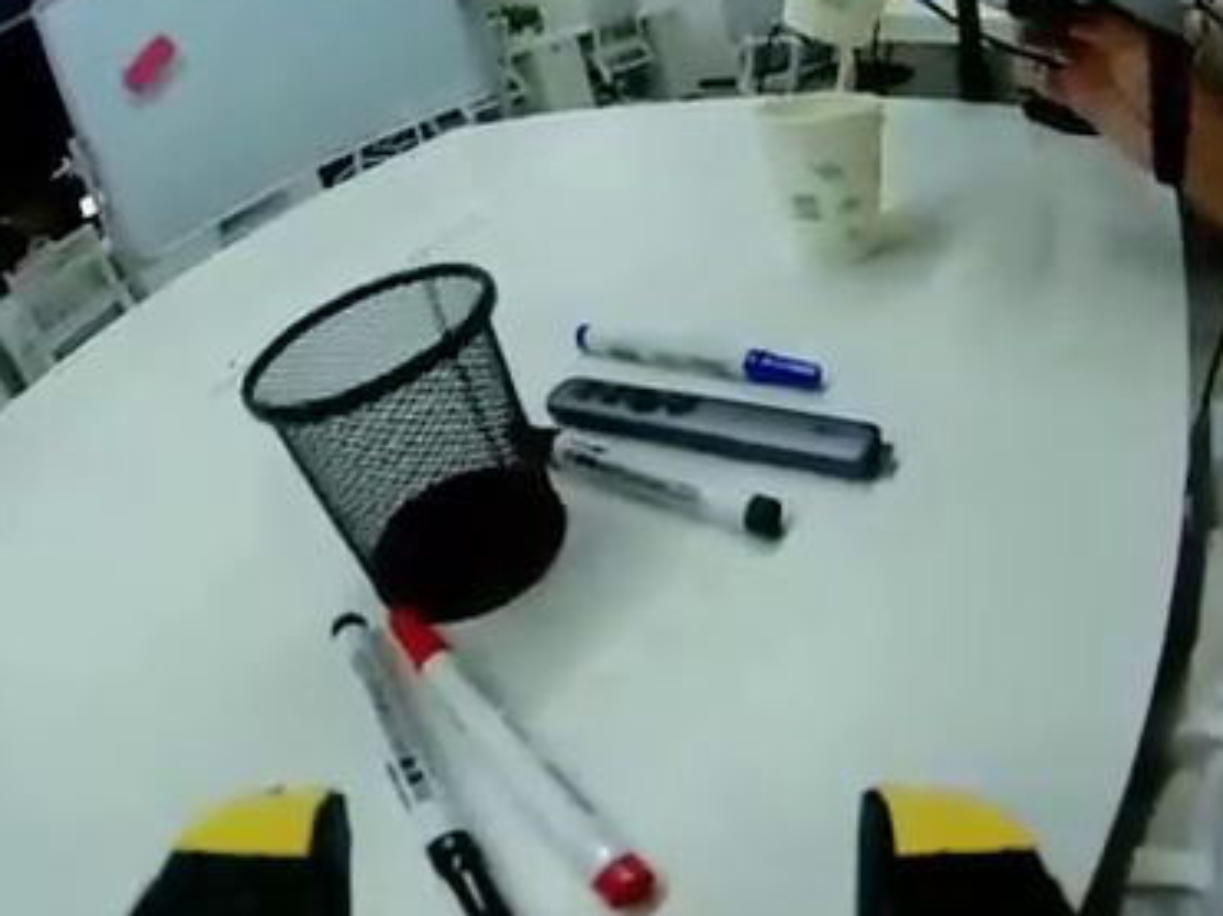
Prompt: Which side of the frame, right or left, would you cut away to lose the red marker at 565,815 while keeping the paper cup at 822,140?
Response: left

Prompt: Viewing this photo on a small screen that starts at the top and scrolls down, which of the red marker at 565,815 or the paper cup at 822,140 comes into view last?
Response: the red marker

Prompt: Which way would a fan aimed from the red marker at 565,815 at the paper cup at 822,140 push the air, right or left as seen by the camera?
Response: right

Prompt: At a constant speed, which of the red marker at 565,815 or the paper cup at 822,140 would the camera reach sooner if heading straight for it?
Response: the red marker

